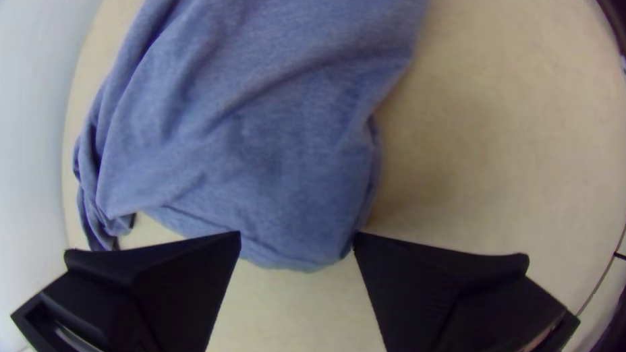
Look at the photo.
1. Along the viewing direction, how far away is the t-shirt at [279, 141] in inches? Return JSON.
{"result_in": 4.5}
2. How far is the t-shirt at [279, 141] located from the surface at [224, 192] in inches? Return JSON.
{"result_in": 1.8}
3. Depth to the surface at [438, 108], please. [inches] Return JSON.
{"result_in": 4.1}
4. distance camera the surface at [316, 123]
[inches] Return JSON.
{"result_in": 4.3}
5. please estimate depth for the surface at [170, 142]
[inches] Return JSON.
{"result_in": 4.9}
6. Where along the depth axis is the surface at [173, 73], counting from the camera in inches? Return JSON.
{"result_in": 4.3}
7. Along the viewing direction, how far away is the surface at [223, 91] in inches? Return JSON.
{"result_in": 4.3}
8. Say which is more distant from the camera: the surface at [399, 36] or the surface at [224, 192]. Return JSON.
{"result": "surface at [224, 192]"}
